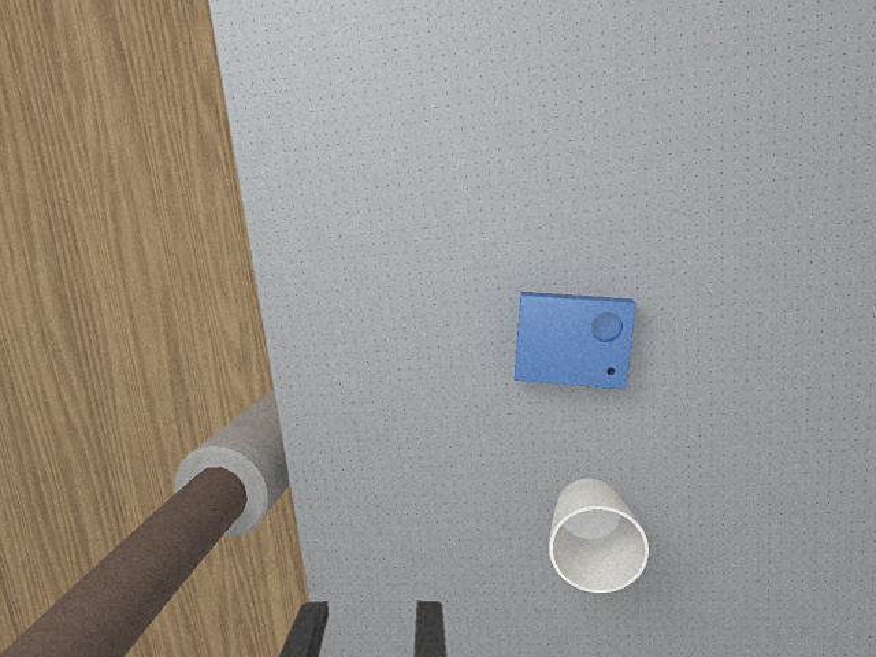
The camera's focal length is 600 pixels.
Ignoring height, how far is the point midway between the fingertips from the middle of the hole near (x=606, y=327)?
10.2 centimetres.
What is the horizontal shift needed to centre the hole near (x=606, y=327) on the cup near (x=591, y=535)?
16.4 centimetres.
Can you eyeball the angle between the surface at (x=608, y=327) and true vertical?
90°.
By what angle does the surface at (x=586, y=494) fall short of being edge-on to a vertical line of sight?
8°.
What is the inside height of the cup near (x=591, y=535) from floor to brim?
5.7 centimetres.
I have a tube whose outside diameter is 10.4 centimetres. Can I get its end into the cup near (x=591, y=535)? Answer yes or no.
No.
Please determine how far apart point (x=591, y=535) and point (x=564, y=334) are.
18.3 centimetres.
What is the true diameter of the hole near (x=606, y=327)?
2.4 centimetres.
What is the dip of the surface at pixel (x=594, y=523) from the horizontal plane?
0°.
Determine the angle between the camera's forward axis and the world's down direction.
15°.
